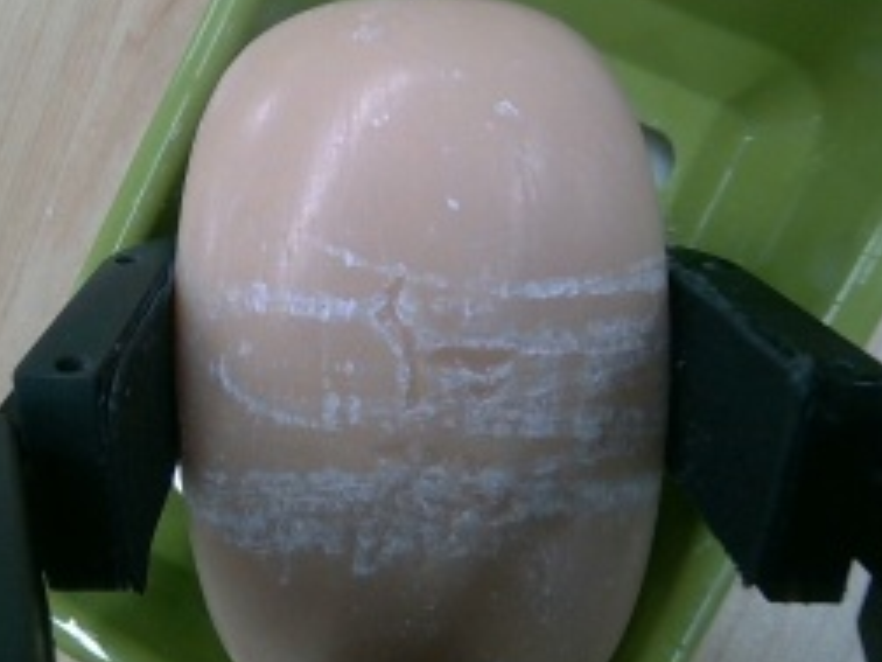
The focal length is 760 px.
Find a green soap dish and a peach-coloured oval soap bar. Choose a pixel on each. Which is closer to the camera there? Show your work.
Green soap dish: at (785, 33), depth ≈ 9.8 cm
Peach-coloured oval soap bar: at (421, 257), depth ≈ 6.8 cm
Compare the depths: 6.8 < 9.8
Answer: peach-coloured oval soap bar
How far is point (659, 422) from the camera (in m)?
0.08
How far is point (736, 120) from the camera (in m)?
0.11
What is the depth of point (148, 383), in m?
0.07
